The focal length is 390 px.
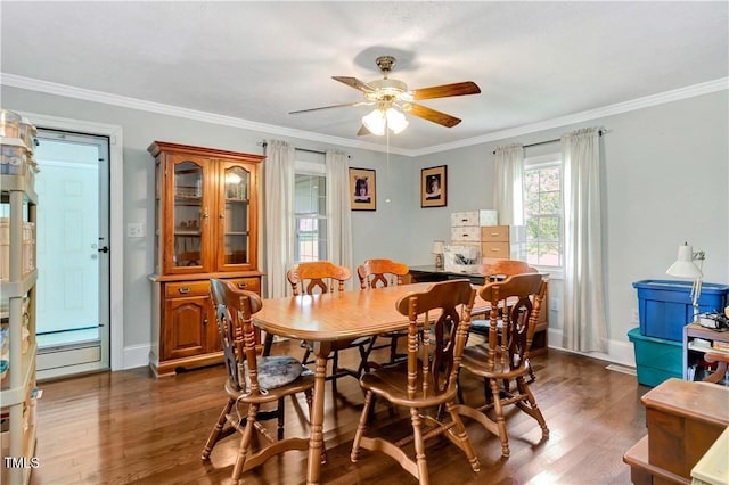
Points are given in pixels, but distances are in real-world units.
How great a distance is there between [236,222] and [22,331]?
7.27 feet

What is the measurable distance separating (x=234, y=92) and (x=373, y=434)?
2859mm

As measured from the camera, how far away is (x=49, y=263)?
3646mm

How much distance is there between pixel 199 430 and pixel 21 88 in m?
2.97

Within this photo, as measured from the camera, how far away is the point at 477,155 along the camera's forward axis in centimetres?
490

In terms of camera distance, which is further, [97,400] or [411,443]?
[97,400]

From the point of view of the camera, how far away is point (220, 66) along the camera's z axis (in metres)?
2.81

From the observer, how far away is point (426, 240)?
5.57 m

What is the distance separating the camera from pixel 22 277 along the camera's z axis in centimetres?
159

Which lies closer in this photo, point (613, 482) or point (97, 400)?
point (613, 482)

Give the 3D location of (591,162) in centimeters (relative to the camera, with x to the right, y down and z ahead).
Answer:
(219, -77, 378)

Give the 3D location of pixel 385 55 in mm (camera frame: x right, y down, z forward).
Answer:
(140, -1242, 2605)

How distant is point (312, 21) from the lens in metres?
2.21

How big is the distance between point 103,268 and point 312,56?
2.61 meters

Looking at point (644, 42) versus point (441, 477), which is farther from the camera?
point (644, 42)

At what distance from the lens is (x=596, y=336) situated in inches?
149

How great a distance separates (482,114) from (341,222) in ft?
6.57

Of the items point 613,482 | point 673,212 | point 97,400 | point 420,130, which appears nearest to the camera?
point 613,482

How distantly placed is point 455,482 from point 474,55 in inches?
100

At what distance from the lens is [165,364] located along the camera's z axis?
3.31m

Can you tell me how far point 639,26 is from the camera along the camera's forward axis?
2285 millimetres

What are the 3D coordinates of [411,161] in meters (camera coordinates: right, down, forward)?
(0.69, -1.19, 5.74)

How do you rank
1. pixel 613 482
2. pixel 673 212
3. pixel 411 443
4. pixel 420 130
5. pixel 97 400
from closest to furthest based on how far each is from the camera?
pixel 613 482, pixel 411 443, pixel 97 400, pixel 673 212, pixel 420 130
